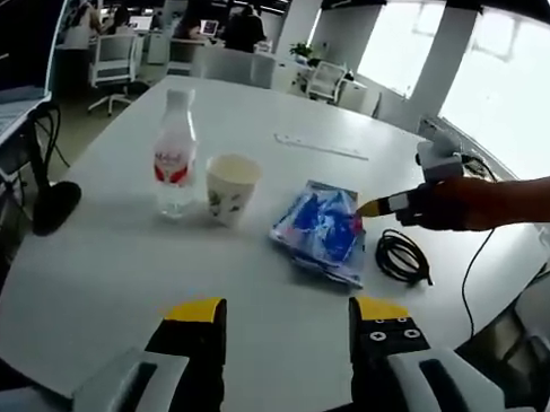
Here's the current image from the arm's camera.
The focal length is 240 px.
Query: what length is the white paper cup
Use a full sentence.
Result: The longest measurement of the white paper cup is around 3.6 inches.
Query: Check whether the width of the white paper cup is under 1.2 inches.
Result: No
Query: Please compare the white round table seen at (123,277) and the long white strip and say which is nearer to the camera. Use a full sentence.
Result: Of the white round table and the long white strip, the lower depth value goes to the white round table.
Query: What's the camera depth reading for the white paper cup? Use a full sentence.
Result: The distance from the camera to the white paper cup is 11.0 inches.
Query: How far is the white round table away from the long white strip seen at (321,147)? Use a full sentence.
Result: A straight line from the white round table to the long white strip would be 22.3 inches long.
